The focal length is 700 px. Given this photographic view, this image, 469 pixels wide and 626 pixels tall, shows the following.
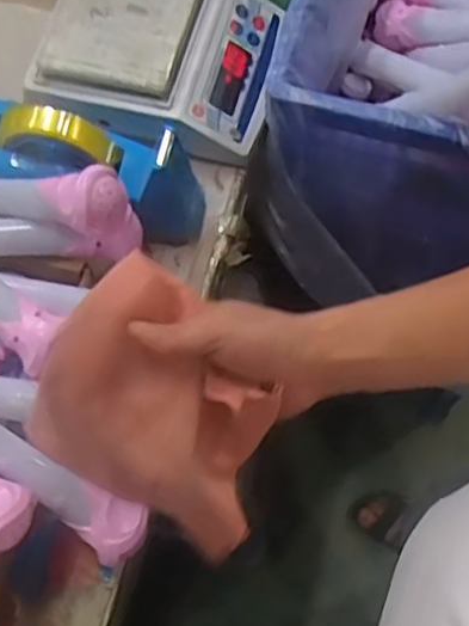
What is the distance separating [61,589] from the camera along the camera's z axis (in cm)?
55.6

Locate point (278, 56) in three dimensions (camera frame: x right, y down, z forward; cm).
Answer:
(3.9, -22.1, 62.8)

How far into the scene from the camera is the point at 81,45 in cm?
66.7

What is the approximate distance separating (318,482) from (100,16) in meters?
0.853

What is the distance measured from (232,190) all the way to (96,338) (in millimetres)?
322

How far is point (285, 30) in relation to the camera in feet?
2.080

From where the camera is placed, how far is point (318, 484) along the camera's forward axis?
1.243 metres

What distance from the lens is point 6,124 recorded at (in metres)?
0.602

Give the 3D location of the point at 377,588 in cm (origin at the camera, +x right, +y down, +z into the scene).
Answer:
(25.1, 48.3, 120.1)

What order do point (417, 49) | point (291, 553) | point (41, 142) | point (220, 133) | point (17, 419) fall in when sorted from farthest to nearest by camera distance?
1. point (291, 553)
2. point (417, 49)
3. point (220, 133)
4. point (41, 142)
5. point (17, 419)

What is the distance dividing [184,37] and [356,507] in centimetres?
86.9

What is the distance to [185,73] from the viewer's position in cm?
66.9

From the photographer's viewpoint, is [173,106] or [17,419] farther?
[173,106]

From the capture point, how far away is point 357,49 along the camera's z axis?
78.8 cm

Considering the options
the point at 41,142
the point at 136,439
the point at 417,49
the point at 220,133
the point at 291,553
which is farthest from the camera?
the point at 291,553

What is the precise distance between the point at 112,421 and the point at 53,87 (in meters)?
0.389

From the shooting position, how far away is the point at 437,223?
67.8 cm

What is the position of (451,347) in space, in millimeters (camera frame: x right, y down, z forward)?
(122, 19, 393)

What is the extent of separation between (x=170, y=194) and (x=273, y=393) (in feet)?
0.905

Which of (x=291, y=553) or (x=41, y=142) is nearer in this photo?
(x=41, y=142)

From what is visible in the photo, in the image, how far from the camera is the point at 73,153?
610mm

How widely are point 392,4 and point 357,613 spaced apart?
0.941 metres

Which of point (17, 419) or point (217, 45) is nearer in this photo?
point (17, 419)
